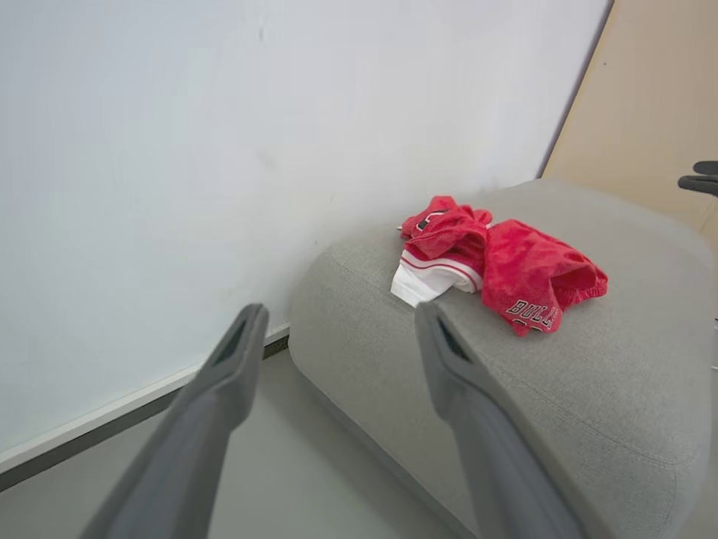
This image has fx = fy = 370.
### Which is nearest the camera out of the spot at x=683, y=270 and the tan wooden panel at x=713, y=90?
the spot at x=683, y=270

